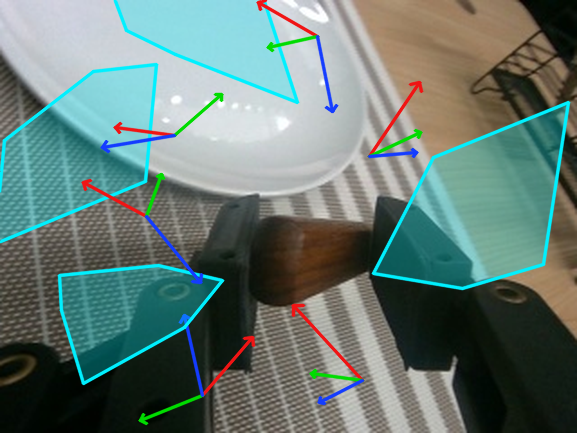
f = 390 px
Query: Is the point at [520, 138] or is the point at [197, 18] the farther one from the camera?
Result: the point at [520, 138]
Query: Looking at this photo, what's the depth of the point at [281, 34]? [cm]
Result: 26.0 cm
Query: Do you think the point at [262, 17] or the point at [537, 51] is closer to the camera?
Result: the point at [262, 17]
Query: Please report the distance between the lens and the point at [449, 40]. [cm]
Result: 42.4 cm
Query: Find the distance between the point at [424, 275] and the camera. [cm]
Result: 7.7 cm
